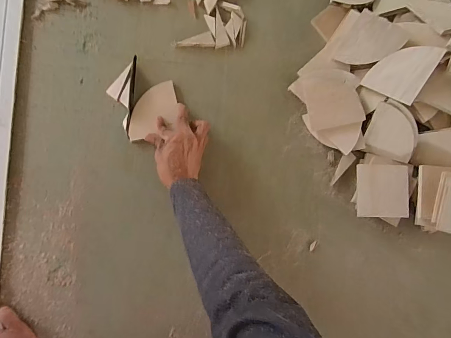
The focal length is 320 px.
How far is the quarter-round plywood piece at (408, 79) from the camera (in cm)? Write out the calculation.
Edges: (361, 84), (445, 50)
True span ≈ 16.6 cm
Span in pixels = √((445 − 361)² + (84 − 50)²) = 91 px
Distance from the camera = focal length × true span ÷ span in pixels = 320 × 16.6 ÷ 91 = 58.4 cm
